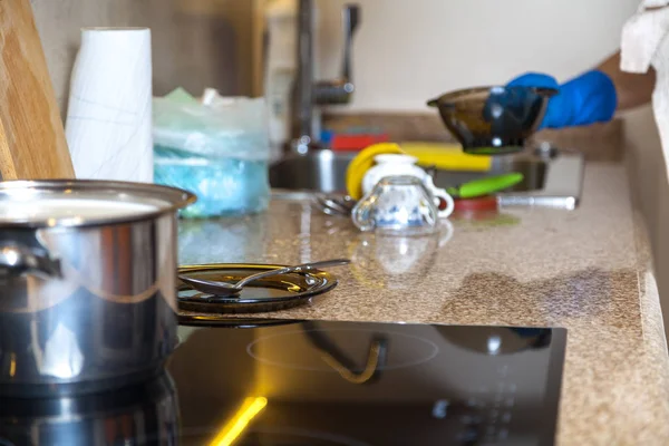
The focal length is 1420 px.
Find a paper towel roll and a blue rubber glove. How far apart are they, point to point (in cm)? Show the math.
Paper towel roll: pixel (112, 106), depth ≈ 189.1 cm
Blue rubber glove: pixel (575, 98), depth ≈ 247.4 cm
Offset in the image plane ≈ 71.8 cm
Depth offset = 247.4 - 189.1 = 58.3 cm
Straight-line distance = √(offset in the image plane² + depth offset²) = √(71.8² + 58.3²) = 92.5 cm
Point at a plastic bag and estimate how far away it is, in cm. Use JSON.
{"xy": [213, 152], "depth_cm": 212.6}
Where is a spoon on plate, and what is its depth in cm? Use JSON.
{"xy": [245, 281], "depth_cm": 154.3}
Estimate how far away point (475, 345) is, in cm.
143.3
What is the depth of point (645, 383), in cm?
134.5
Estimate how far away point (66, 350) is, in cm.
128.2
